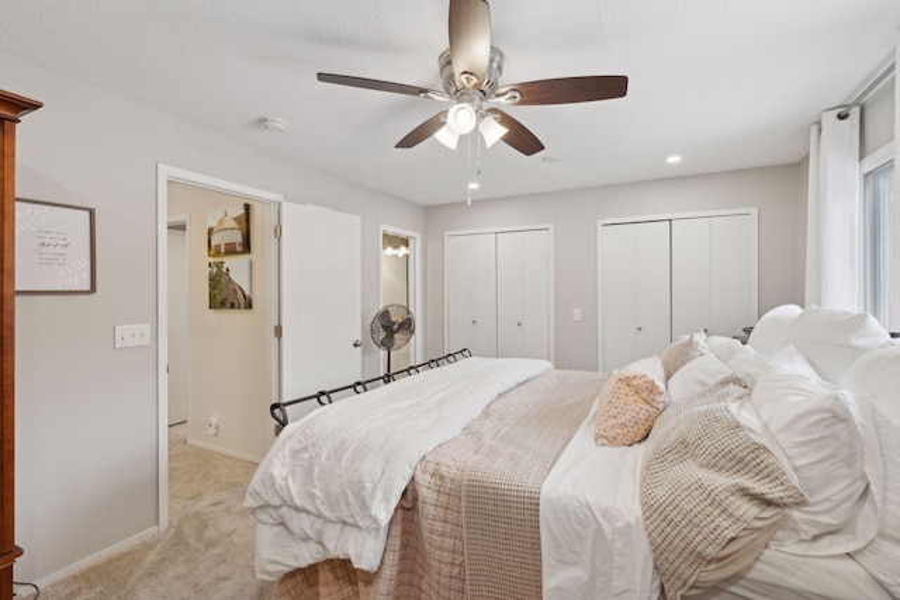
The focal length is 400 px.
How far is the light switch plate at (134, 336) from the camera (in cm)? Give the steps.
Edge pixels: (114, 337), (151, 334)
Physical size ≈ 20.8 cm
Size in the image = √((151 − 114)² + (337 − 334)²) = 37 px
Distance = focal length × physical size / size in the image = 400 × 20.8 / 37 = 224.9 cm
